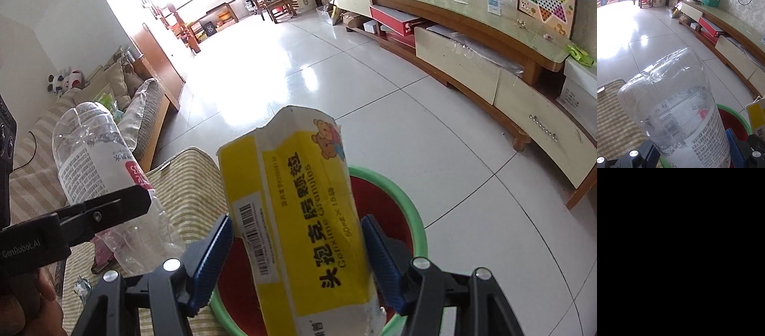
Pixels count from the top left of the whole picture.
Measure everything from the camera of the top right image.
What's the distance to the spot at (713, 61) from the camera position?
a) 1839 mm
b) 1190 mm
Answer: b
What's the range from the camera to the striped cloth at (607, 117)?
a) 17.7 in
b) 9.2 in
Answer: b
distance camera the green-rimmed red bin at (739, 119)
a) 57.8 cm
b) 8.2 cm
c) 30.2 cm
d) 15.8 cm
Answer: c
